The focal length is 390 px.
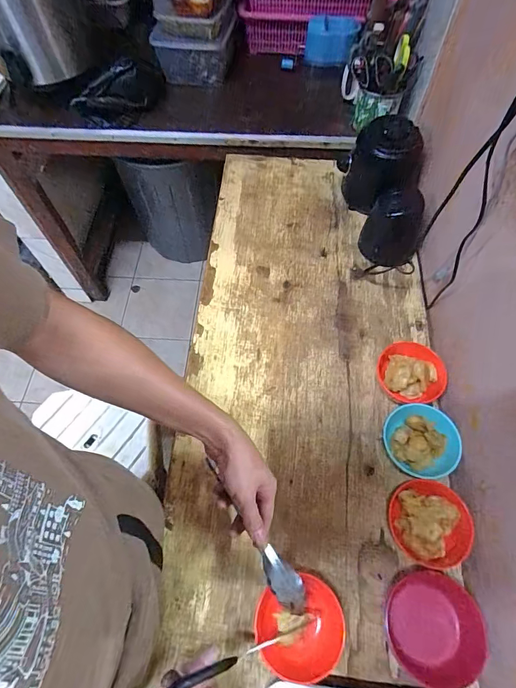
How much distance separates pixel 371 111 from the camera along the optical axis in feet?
2.916

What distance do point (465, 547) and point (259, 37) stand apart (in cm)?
124.6

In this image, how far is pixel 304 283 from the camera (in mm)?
801

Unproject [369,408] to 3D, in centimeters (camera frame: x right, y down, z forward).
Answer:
(19.1, 11.0, 67.3)

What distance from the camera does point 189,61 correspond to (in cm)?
100.0

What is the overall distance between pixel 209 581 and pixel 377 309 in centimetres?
54.4

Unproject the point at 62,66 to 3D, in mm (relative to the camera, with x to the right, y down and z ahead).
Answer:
(-478, -679, 941)

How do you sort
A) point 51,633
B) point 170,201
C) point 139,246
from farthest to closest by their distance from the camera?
point 139,246 → point 170,201 → point 51,633

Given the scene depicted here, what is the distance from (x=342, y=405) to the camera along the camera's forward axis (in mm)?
675

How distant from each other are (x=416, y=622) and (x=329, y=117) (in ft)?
4.223

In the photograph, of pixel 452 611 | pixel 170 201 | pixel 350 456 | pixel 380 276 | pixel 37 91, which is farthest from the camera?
pixel 170 201

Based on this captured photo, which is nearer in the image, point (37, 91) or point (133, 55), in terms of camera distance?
point (37, 91)

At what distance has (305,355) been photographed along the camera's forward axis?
718 millimetres

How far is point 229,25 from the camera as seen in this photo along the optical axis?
889 mm

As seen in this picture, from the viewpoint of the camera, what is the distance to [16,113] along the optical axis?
39.30 inches

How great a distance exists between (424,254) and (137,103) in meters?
0.763

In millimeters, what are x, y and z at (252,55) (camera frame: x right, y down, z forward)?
(-17, -832, 1114)

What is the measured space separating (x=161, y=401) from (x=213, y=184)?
1004 millimetres

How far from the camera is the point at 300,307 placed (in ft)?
2.500

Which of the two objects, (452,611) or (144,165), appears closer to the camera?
(452,611)

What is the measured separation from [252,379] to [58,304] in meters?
0.374

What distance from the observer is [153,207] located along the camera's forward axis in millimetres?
1512

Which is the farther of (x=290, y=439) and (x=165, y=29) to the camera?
(x=165, y=29)
